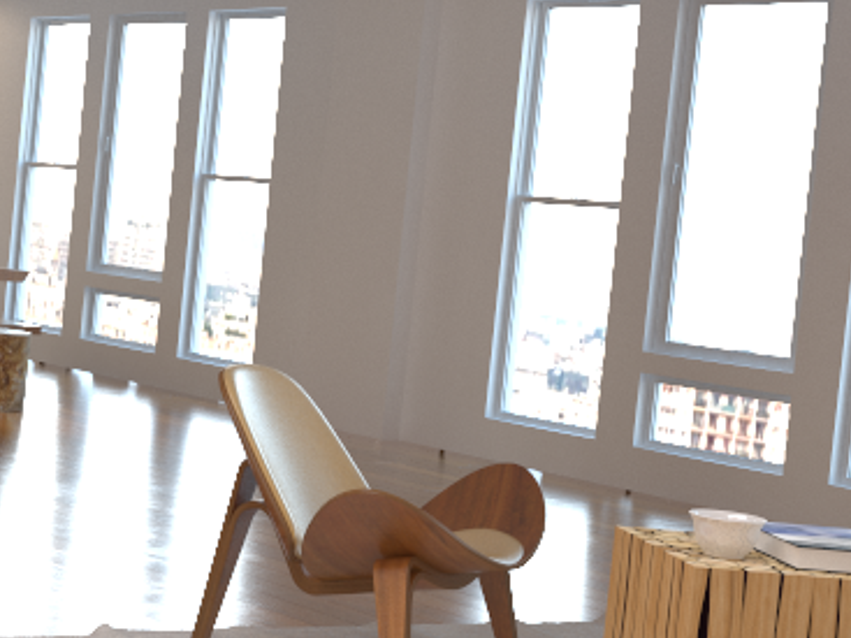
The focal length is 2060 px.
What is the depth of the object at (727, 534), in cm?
418.2
